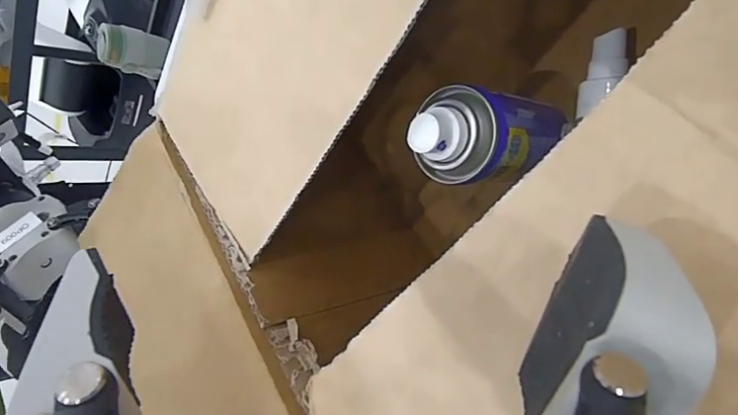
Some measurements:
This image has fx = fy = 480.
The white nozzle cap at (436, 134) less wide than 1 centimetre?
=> no
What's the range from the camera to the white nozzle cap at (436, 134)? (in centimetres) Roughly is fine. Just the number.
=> 20
